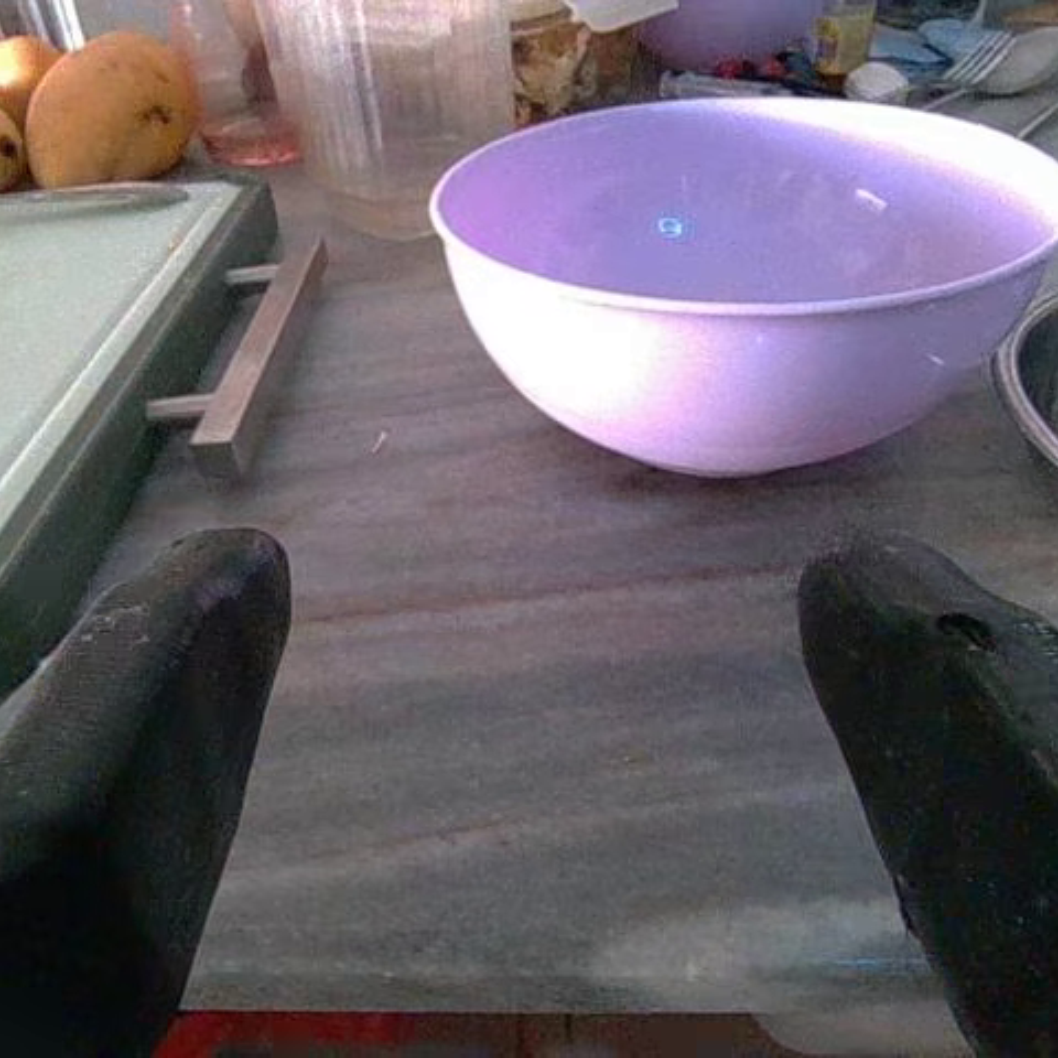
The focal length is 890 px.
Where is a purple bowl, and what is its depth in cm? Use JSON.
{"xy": [750, 274], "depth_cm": 24.9}
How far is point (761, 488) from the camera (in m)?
0.209
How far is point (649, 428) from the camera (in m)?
0.179
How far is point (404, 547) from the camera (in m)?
0.206
